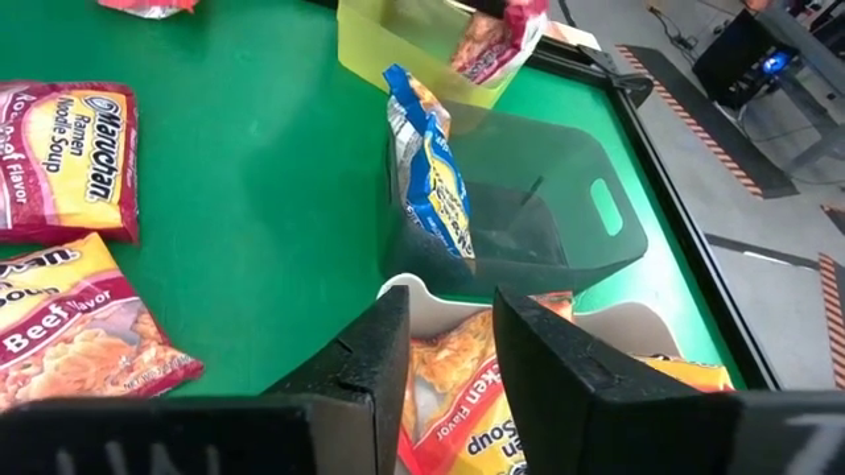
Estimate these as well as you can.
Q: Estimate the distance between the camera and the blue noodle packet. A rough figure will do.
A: About 10 inches.
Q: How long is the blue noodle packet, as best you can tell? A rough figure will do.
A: About 5 inches.
